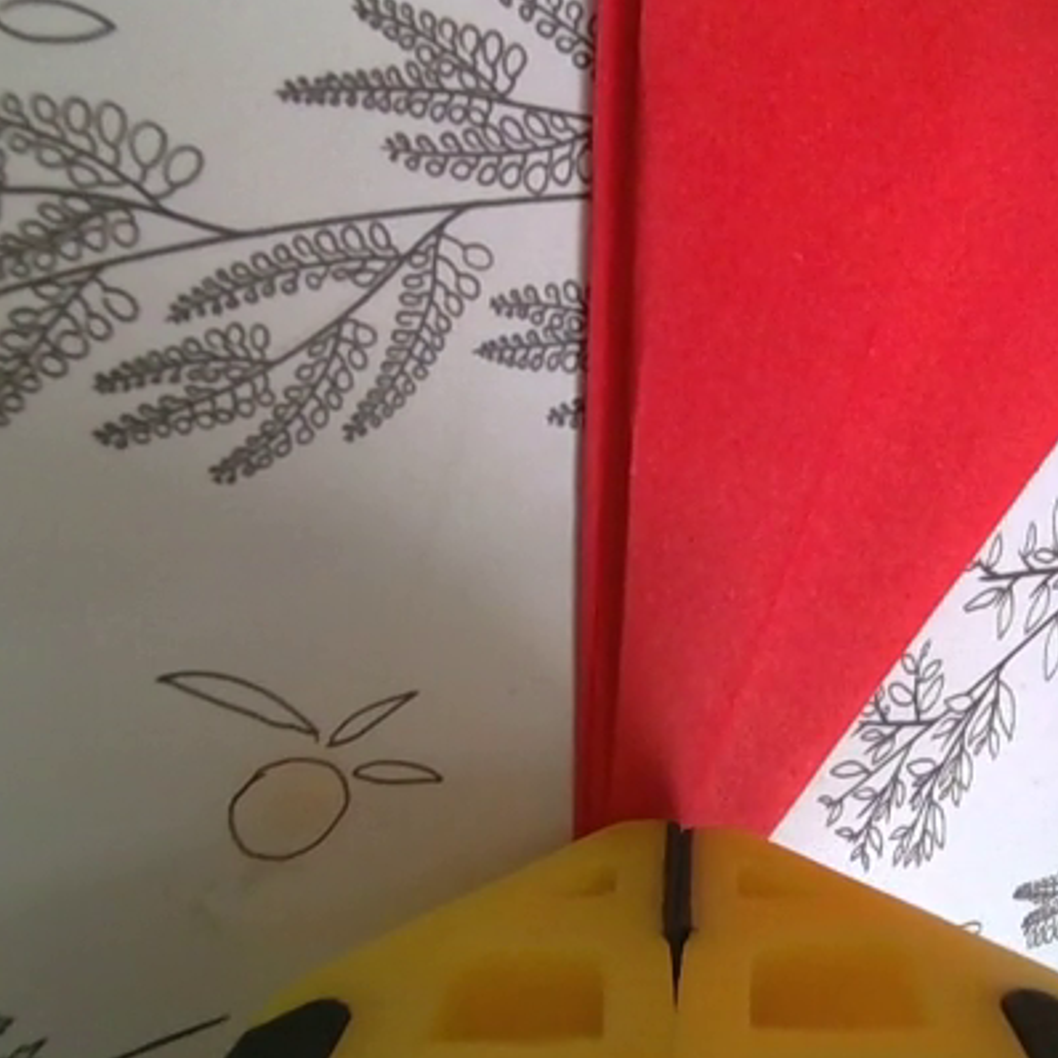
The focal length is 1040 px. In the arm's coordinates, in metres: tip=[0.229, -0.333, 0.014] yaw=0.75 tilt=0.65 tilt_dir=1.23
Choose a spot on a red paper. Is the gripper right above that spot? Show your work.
Red paper: pixel (931, 112)
Spot straight below the gripper: (658, 867)
Error right in the image ≈ 0.032 m
Error up in the image ≈ 0.070 m
Image right, in the arm's axes = (cos(yaw), sin(yaw)) = (cos(0.75), sin(0.75)) = (0.732, 0.682)
Image up, in the arm's axes = (-sin(yaw), cos(yaw)) = (-0.682, 0.732)
Move = error right × image right + error up × image up = 0.032 × (0.732, 0.682) + 0.070 × (-0.682, 0.732) = (-0.024, 0.073) m
Target = tip + move = (0.229, -0.333) + (-0.024, 0.073) = (0.205, -0.260) m
Distance to move = √((-0.024)² + 0.073²) = 0.077 m
Lined up (within 0.02 m)? 0.077 ≥ 0.02, so no
